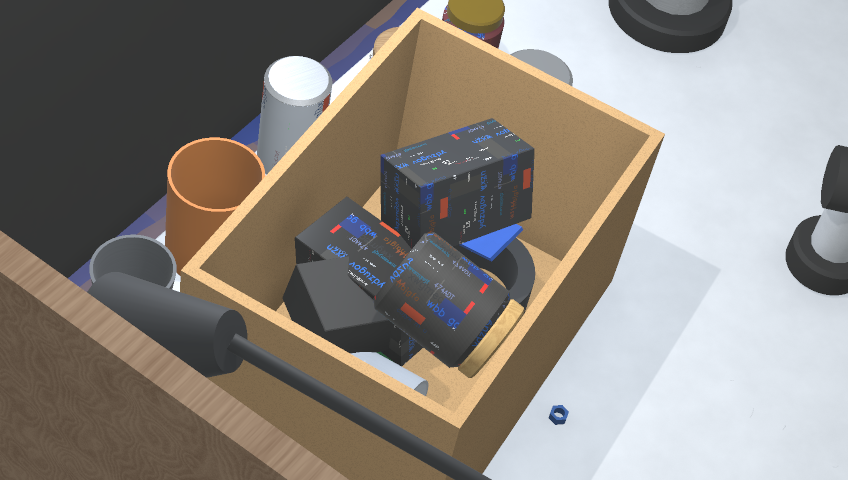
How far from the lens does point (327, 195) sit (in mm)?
1647

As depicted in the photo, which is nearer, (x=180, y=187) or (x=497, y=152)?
(x=497, y=152)

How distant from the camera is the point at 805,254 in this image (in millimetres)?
1771

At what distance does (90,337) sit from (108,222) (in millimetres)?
1537

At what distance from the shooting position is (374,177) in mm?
1760

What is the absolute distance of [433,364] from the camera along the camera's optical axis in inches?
65.59

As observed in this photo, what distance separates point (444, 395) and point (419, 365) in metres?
0.039

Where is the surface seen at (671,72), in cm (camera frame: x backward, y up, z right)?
(-195.7, 18.5, 27.3)

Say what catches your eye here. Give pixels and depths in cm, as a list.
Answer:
- nut (561, 411): 165.1 cm
- box (458, 184): 152.2 cm

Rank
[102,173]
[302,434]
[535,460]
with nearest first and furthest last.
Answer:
1. [302,434]
2. [535,460]
3. [102,173]

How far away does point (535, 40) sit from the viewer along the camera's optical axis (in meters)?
1.959

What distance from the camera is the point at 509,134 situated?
1572mm

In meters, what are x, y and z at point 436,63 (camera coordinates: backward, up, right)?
(-1.670, 0.166, 0.012)

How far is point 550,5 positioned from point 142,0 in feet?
1.706

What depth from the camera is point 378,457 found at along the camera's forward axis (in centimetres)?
145.6

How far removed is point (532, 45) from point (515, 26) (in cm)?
3.3

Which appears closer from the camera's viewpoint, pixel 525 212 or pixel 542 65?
pixel 525 212

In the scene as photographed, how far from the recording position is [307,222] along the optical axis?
1632 millimetres
